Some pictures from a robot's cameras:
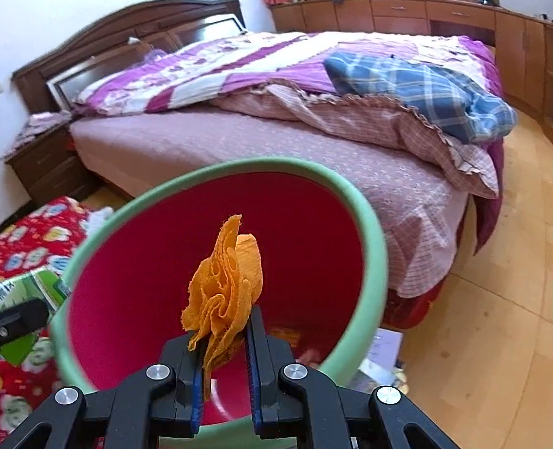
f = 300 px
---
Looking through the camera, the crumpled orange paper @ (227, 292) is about 9.6 centimetres away.
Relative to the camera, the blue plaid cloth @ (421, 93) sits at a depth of 40.7 centimetres.
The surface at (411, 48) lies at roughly 108.9 centimetres from the camera.
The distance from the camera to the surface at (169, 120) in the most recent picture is 91.4 centimetres.
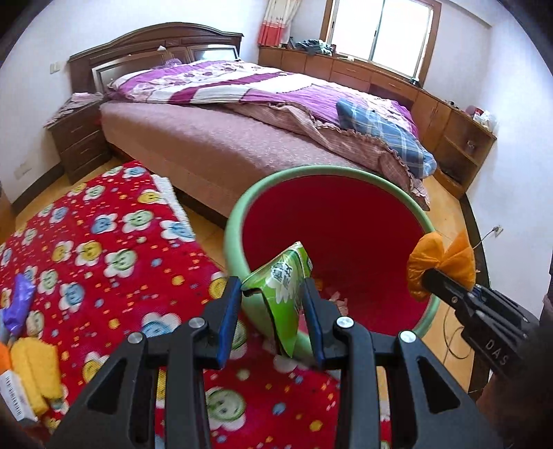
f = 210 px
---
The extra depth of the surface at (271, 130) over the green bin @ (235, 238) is 47.7 centimetres.
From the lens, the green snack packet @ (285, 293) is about 10.4 centimetres away.
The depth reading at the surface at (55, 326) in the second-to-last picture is 15.8 centimetres.
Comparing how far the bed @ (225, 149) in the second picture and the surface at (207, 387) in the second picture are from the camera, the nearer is the surface at (207, 387) in the second picture.
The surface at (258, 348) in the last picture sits 13.5 centimetres from the camera.
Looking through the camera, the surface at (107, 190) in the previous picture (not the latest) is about 157.5 centimetres away.
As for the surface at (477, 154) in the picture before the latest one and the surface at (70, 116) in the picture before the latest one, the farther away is the surface at (70, 116) in the picture before the latest one.
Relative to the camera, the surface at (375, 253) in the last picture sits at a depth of 30.2 centimetres.
